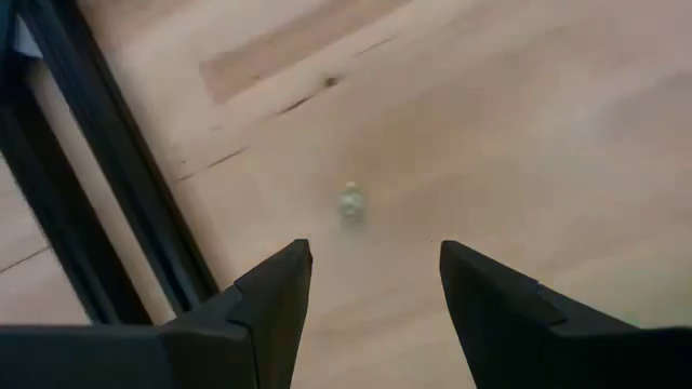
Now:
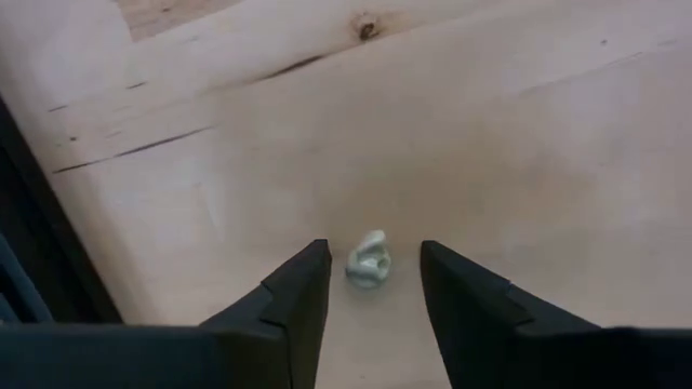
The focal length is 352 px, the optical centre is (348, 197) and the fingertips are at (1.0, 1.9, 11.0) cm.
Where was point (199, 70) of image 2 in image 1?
[247, 114]
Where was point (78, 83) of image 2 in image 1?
[186, 131]
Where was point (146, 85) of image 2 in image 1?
[220, 126]
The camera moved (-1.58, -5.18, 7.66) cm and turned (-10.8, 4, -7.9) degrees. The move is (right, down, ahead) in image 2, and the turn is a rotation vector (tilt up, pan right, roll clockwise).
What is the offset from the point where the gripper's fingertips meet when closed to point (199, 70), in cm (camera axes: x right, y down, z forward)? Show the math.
Same point in image 1: (247, 114)
Lens distortion: small
Corrected for the turn = (247, 114) rotated by (10.8, -4, 7.9) degrees = (230, 20)
Shift in y = 20 - 70 = -50 px
Pixels from centre = 20 - 197 = -177 px
Depth = (focal length · move down - pixels from centre · move ahead) / shift = (352 · (-5.18) - (-177) · 7.66) / (-50) = (-1823.36 - (-1355.82)) / (-50) = -467.54 / (-50) = 9.4 cm
Right of the camera = (x - centre x) · depth / focal length = (199 - 348) · 9.4 / 352 = -4.0 cm
Down from the camera = (y - centre y) · depth / focal length = (70 - 197) · 9.4 / 352 = -3.4 cm
From the fingertips = (right, down, depth) - fingertips = (-4.0, -3.4, 9.4) - (1.0, 1.9, 11.0) = (-5.0, -5.3, -1.6) cm
Would closing now pinch that exact spot? no
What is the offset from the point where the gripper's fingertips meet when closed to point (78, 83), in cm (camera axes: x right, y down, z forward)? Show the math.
Same point in image 1: (186, 131)
Lens distortion: small
Corrected for the turn = (186, 131) rotated by (10.8, -4, 7.9) degrees = (160, 29)
Shift in x = 160 - 78 = 82 px
Pixels from centre = 160 - 348 = -188 px
Depth = (focal length · move right - pixels from centre · move ahead) / shift = (352 · (-1.58) - (-188) · 7.66) / 82 = (-556.16 - (-1440.08)) / 82 = 883.92 / 82 = 10.8 cm
Right of the camera ≈ -8.4 cm
Down from the camera ≈ -3.6 cm
From the fingertips = (right, down, depth) - fingertips = (-8.4, -3.6, 10.8) - (1.0, 1.9, 11.0) = (-9.4, -5.5, -0.2) cm
Would closing now pinch that exact spot? no
